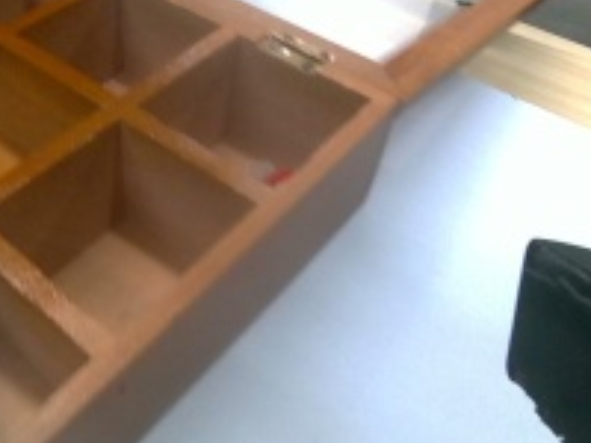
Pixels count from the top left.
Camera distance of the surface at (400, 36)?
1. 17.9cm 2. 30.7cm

2.

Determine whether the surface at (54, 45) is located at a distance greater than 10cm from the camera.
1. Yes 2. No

1.

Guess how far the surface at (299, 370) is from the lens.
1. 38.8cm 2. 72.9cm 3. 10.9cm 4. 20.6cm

4.

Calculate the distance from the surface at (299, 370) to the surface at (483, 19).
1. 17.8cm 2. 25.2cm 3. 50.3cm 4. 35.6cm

1.

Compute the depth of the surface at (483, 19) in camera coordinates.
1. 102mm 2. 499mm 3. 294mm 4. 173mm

3.

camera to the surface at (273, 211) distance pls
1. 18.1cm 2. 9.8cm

1.

